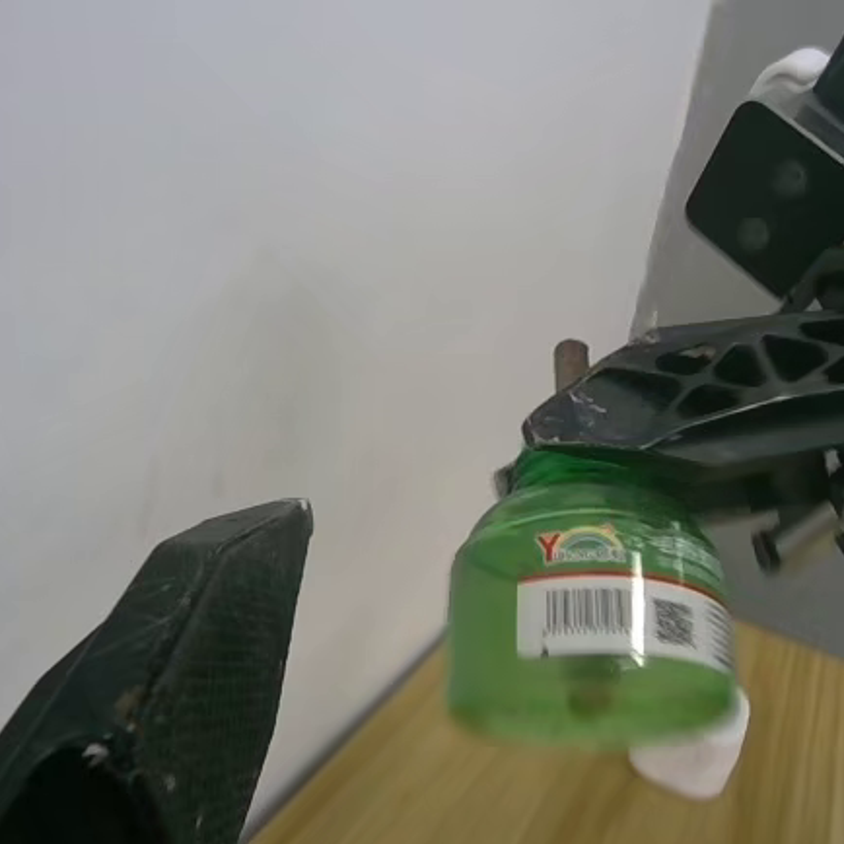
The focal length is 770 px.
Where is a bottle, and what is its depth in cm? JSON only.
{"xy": [588, 617], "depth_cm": 9.1}
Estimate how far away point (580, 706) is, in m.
0.089
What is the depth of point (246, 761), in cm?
7.8
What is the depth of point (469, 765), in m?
0.408
